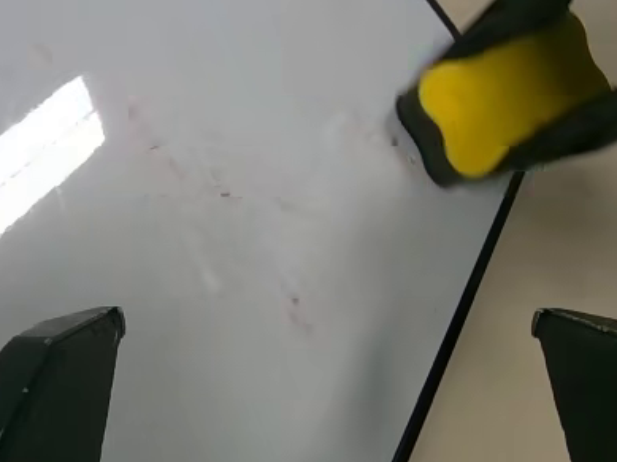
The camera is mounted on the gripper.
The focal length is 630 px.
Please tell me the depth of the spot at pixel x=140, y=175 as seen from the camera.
15.3 centimetres
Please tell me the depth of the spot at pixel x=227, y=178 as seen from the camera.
16.9 centimetres
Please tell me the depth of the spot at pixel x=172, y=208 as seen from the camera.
15.5 centimetres
